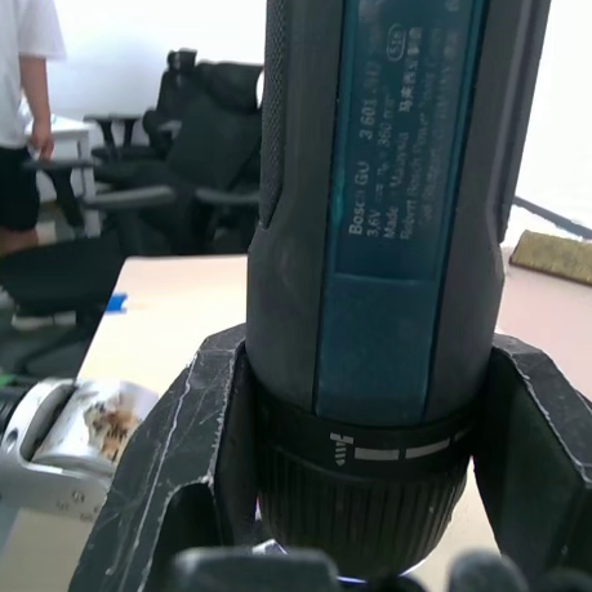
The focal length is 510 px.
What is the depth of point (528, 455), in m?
0.066
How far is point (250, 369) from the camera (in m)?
0.076
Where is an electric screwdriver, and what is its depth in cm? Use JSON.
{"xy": [399, 83], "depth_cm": 5.7}
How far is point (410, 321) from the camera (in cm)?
6.4
